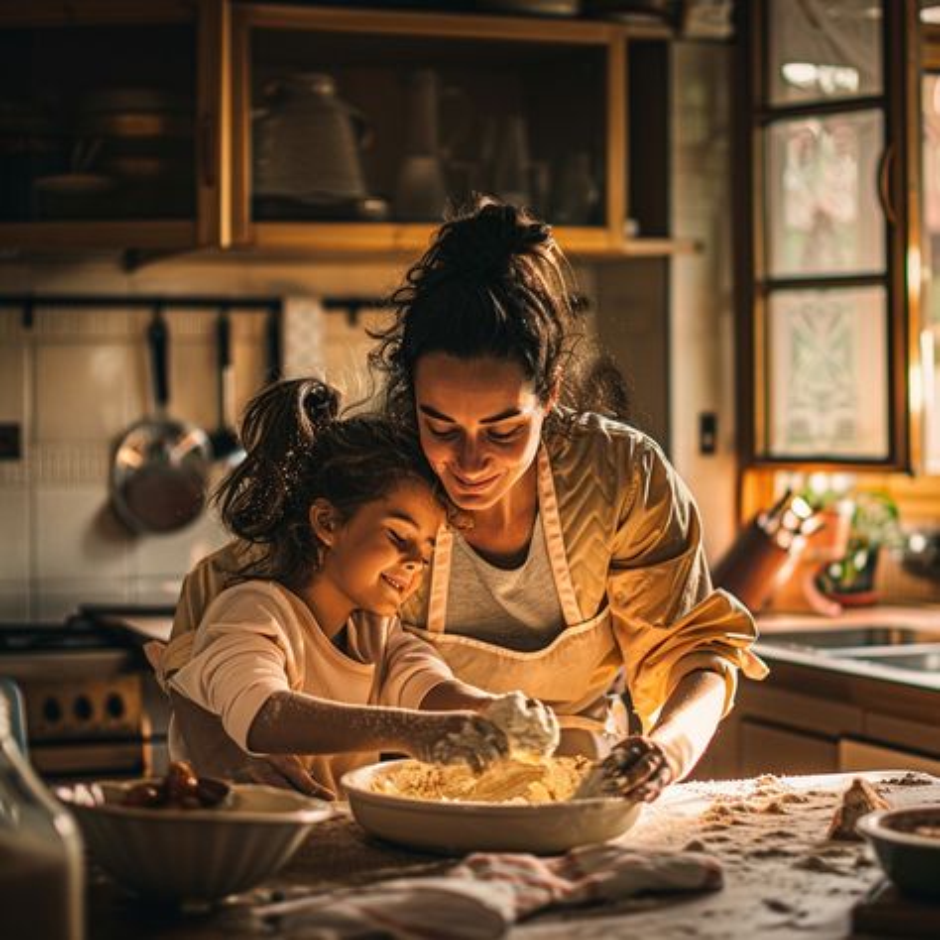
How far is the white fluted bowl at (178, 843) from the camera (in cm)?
150.9
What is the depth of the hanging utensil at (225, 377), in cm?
405.9
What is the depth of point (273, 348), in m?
4.129
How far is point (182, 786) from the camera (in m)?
1.605
